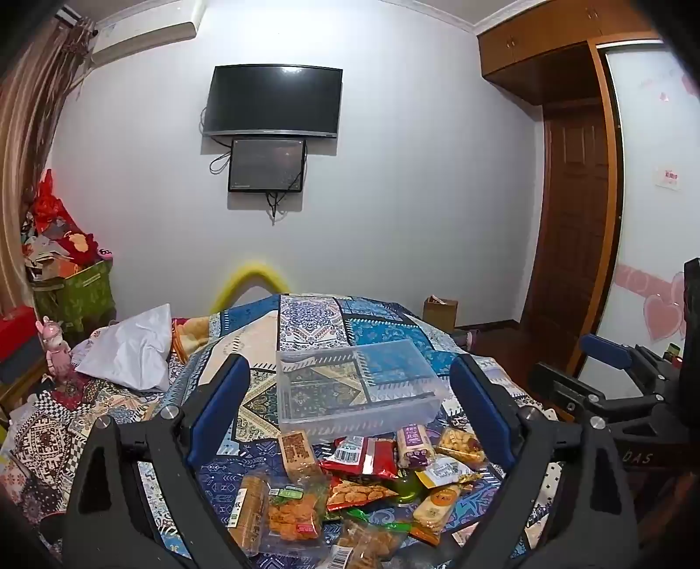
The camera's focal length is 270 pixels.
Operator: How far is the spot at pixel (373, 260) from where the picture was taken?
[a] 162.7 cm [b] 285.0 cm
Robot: a
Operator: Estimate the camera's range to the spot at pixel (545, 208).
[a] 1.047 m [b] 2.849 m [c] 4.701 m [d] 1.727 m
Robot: d
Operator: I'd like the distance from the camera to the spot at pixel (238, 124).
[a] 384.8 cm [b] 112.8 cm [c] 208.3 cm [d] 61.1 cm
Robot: b
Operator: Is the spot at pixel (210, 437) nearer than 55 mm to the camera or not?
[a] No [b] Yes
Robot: a
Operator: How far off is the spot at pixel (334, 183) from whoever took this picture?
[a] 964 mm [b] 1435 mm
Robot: b
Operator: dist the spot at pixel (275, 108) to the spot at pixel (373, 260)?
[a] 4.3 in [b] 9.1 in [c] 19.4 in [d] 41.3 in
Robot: d
